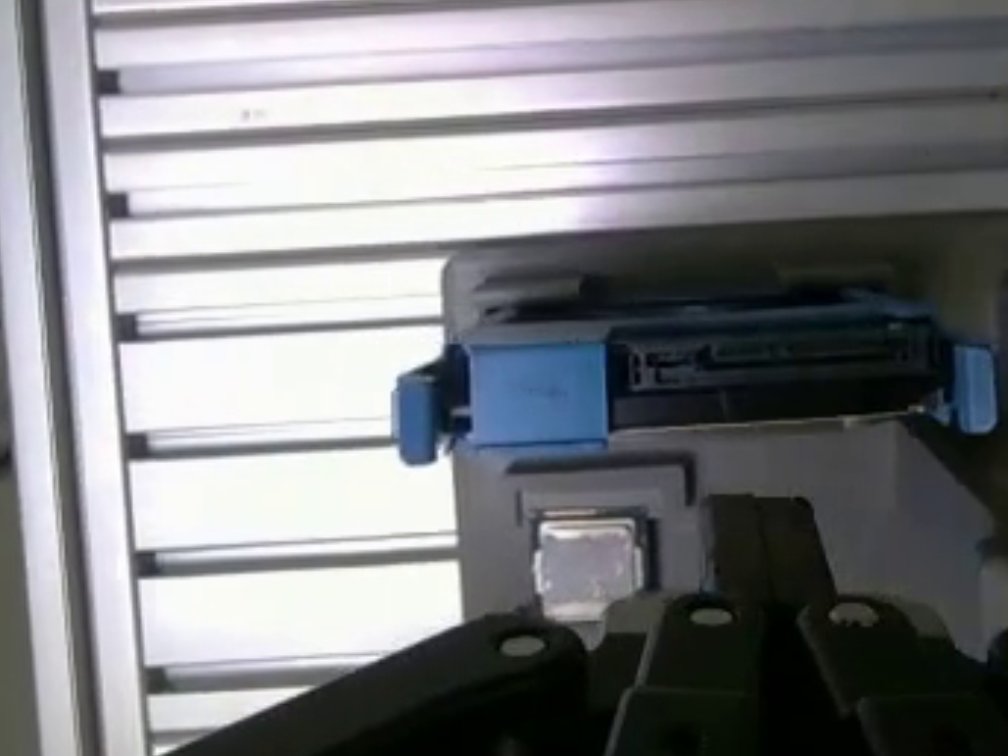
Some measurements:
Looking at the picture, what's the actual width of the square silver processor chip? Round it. I'd say 3 cm.
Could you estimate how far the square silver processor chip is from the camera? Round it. The depth is 36 cm.
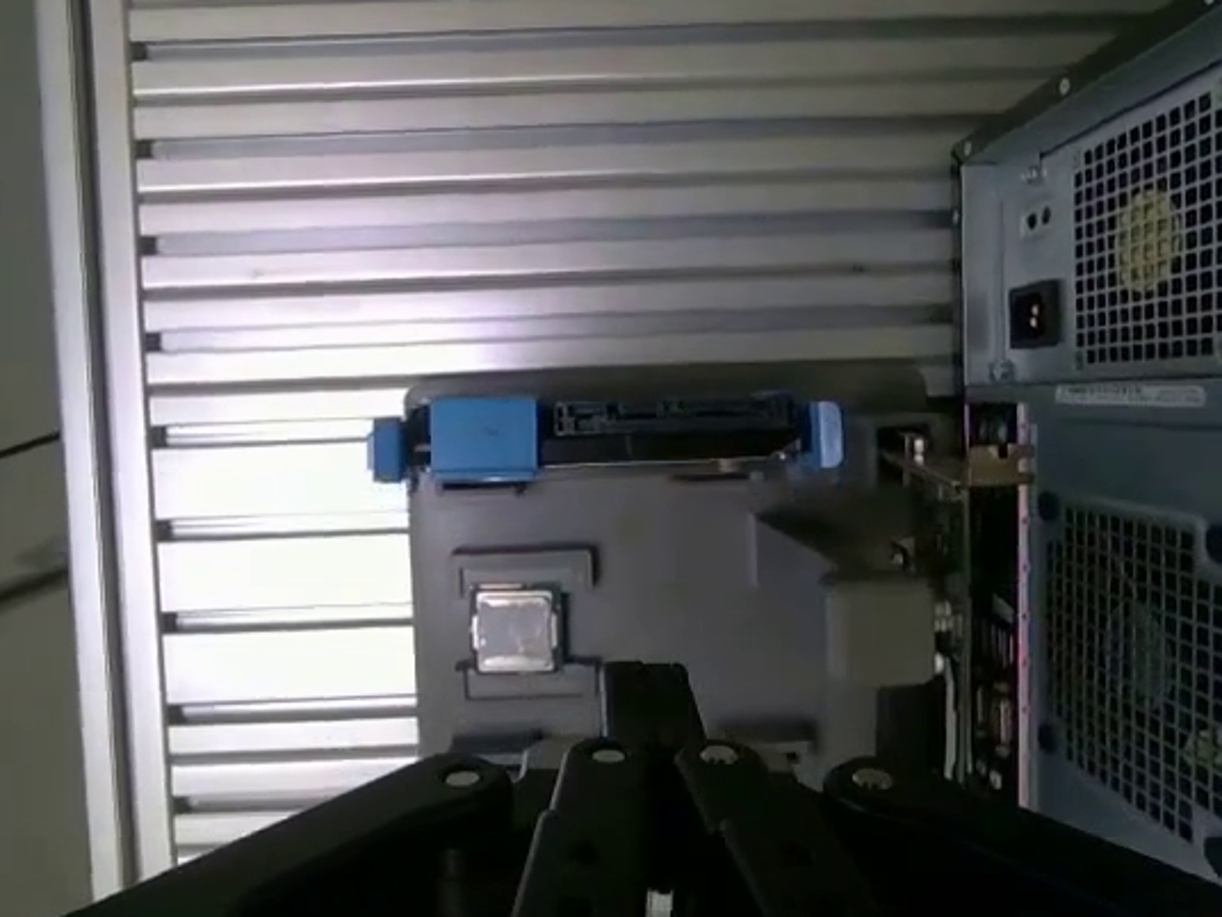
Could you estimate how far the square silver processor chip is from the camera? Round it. The depth is 36 cm.
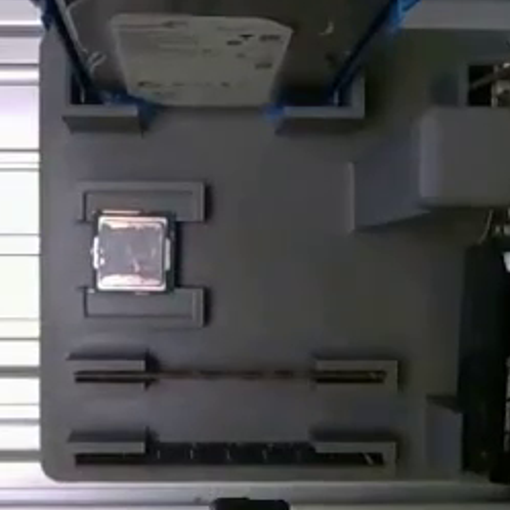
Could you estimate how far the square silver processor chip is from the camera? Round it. The depth is 36 cm.
